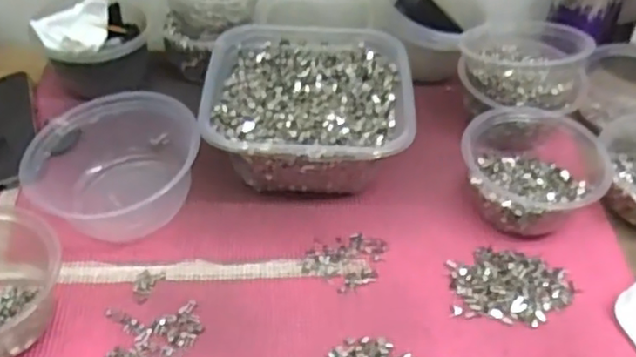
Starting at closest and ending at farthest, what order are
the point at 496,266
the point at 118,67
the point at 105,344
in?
the point at 105,344, the point at 496,266, the point at 118,67

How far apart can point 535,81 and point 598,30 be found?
15.7 centimetres

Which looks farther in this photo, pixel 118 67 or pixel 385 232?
pixel 118 67

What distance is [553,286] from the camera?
1.656 feet

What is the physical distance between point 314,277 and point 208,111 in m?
0.158

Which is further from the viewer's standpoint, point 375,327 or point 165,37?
point 165,37

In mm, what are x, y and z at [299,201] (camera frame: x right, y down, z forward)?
(-16, 20, 565)

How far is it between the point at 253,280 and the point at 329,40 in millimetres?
245

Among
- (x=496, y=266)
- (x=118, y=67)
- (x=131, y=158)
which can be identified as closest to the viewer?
(x=496, y=266)

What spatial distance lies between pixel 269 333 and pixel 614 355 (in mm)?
245

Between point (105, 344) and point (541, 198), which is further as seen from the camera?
point (541, 198)

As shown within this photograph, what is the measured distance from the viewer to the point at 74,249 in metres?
0.512

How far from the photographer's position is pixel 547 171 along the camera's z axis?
0.573 m

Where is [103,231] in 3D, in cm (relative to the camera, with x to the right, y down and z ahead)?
(-17.0, 4.2, 52.5)

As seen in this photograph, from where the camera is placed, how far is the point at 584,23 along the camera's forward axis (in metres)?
0.673

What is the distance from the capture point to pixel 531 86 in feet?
1.883

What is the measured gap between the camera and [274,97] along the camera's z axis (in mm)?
599

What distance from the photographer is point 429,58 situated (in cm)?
69.6

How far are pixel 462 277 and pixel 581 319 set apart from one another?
0.297 feet

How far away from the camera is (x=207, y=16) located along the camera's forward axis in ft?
2.068

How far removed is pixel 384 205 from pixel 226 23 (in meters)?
0.239

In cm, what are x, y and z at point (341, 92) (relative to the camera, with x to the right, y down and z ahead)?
(2.1, -7.8, 60.4)

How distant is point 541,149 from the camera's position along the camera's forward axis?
1.965 ft
